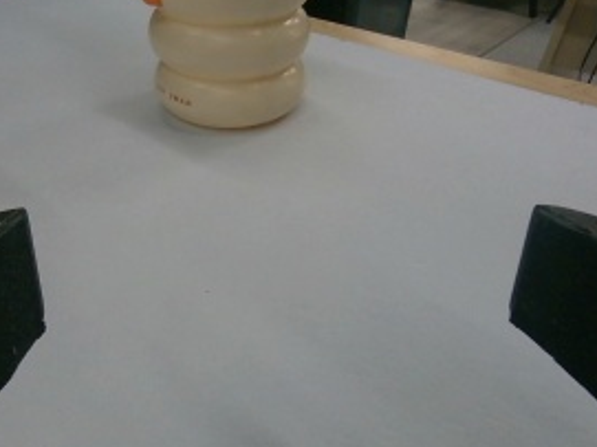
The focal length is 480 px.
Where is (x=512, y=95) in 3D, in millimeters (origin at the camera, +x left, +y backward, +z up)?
(-156, -375, 94)

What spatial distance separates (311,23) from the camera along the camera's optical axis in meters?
0.55

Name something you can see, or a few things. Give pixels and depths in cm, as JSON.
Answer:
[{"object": "cup", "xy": [232, 45], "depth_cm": 27.1}]

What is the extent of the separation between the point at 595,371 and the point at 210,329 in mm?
132

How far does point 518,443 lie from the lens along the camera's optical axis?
15.9 cm

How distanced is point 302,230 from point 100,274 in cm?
9.7

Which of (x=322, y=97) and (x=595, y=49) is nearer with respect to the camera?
(x=322, y=97)

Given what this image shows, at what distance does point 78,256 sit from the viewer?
20.9 cm

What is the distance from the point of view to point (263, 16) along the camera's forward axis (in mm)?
268

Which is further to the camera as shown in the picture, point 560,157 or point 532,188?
point 560,157

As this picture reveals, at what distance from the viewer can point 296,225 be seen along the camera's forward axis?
0.781ft

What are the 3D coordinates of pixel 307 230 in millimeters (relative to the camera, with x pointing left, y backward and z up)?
(-4, -235, -3)

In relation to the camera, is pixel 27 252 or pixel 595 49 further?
pixel 595 49

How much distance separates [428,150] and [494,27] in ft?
9.70

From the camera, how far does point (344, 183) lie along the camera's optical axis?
269 mm

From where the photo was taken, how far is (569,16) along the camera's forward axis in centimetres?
136.4

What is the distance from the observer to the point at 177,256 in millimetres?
214

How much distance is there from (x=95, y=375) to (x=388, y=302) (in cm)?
11.8
